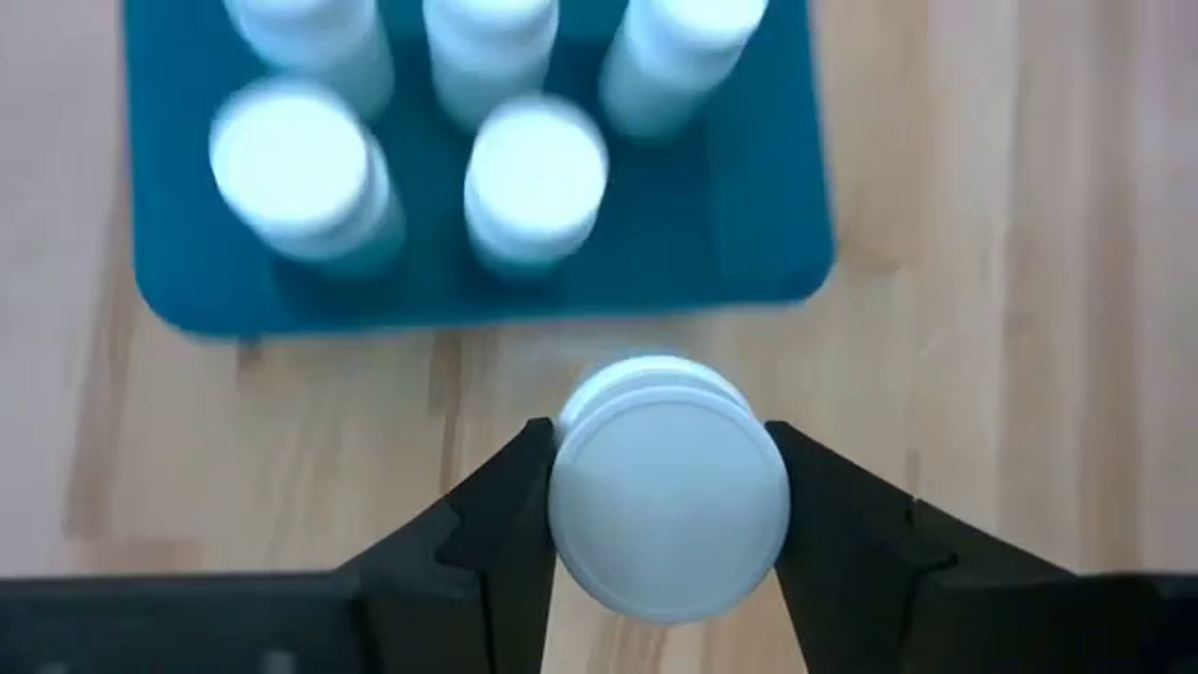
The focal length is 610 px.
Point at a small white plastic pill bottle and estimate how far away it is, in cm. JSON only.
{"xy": [534, 188], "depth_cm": 16.2}
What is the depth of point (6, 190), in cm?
20.0
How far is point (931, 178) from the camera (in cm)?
27.5
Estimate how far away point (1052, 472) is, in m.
0.278
